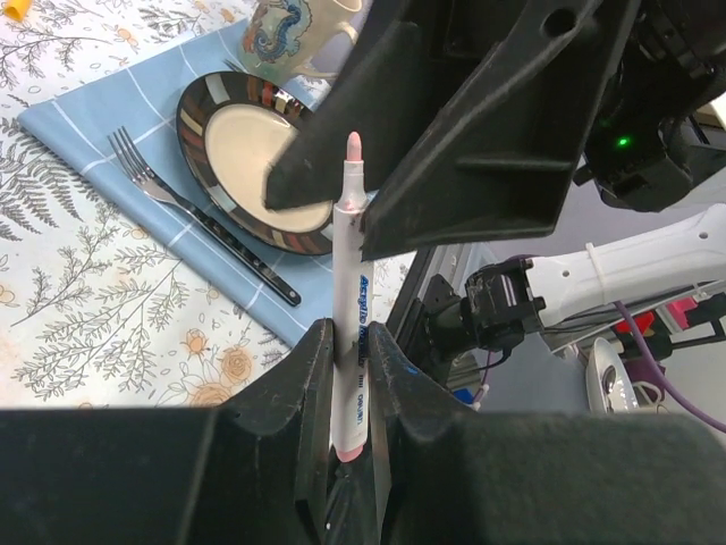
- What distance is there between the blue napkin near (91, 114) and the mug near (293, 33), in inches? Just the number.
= 9.4
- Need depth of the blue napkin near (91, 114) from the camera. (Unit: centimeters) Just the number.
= 36.3
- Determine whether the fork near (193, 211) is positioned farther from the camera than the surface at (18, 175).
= Yes
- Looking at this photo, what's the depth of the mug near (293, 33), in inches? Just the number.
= 19.3
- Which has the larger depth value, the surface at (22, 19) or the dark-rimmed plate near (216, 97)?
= dark-rimmed plate near (216, 97)
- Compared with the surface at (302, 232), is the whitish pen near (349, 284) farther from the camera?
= No
